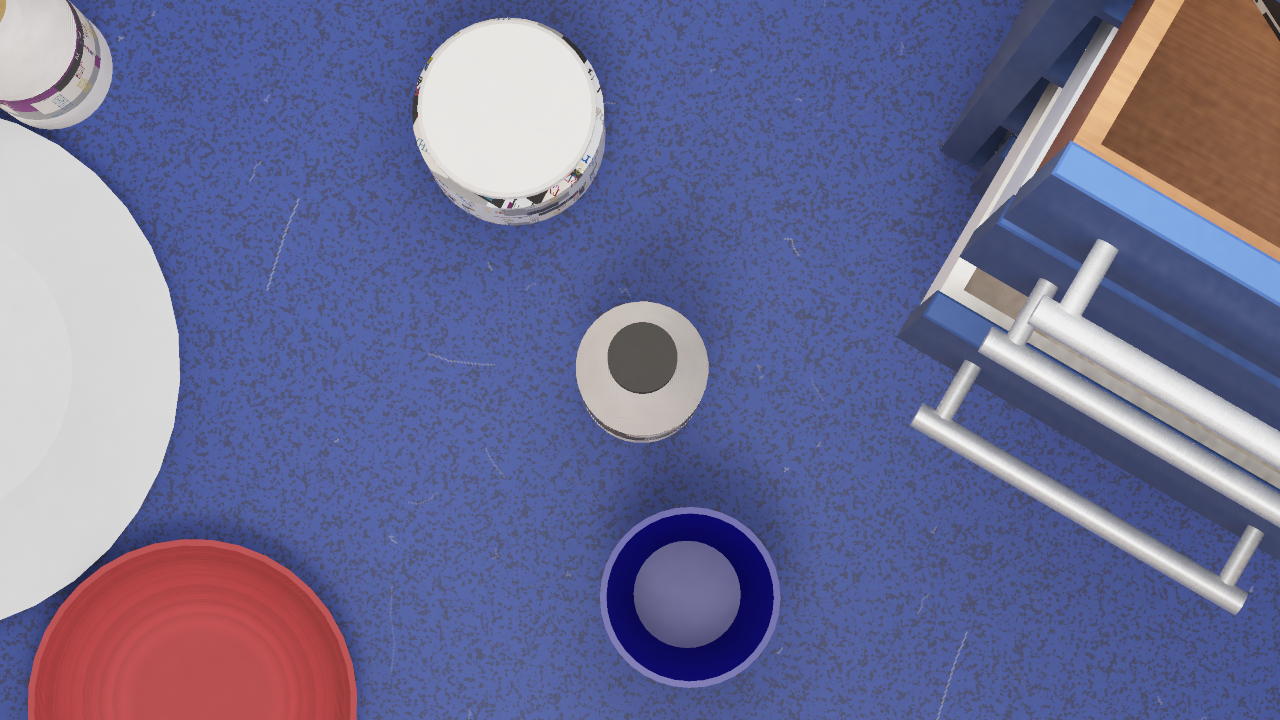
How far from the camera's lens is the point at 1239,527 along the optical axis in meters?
1.539

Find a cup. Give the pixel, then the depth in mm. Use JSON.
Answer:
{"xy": [690, 597], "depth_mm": 1758}

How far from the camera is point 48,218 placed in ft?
5.776

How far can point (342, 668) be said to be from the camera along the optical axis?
5.666ft

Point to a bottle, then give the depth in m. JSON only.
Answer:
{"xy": [642, 371], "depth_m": 1.537}

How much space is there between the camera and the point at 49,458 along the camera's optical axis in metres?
1.761

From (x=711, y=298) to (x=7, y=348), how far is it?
1.131 ft

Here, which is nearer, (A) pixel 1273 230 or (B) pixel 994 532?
(A) pixel 1273 230

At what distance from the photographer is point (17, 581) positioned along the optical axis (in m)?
1.747

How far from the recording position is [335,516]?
1764 millimetres

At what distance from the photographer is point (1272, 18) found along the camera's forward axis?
1.245 metres

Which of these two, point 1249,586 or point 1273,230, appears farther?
point 1249,586

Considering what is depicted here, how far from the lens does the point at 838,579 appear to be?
1763 mm

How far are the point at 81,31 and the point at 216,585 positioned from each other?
27.7cm

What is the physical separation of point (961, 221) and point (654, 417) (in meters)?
0.240

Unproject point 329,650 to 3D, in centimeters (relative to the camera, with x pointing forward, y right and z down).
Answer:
(173.4, -14.9, 13.9)

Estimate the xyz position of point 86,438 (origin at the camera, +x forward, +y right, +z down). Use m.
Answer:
(1.758, -0.269, 0.038)

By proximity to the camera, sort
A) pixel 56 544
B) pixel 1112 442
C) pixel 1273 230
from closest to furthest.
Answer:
1. pixel 1273 230
2. pixel 1112 442
3. pixel 56 544

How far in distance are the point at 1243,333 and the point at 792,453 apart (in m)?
0.585
